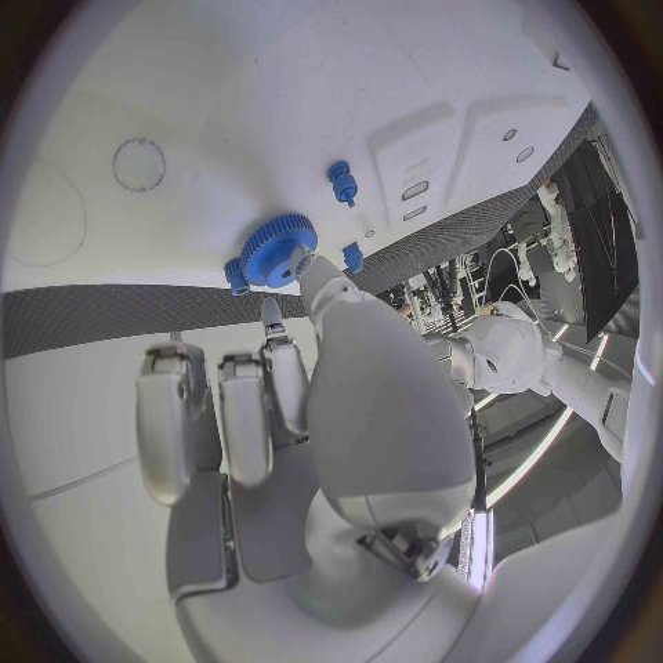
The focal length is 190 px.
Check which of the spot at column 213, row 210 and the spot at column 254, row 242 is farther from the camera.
spot at column 254, row 242
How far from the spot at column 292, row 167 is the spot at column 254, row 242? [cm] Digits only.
5.2
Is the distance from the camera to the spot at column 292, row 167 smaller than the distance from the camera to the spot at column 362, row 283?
Yep
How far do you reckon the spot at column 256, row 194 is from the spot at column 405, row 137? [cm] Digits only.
9.2
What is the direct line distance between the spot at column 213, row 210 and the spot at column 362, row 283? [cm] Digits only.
36.7
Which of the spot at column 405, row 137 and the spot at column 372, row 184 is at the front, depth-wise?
spot at column 405, row 137
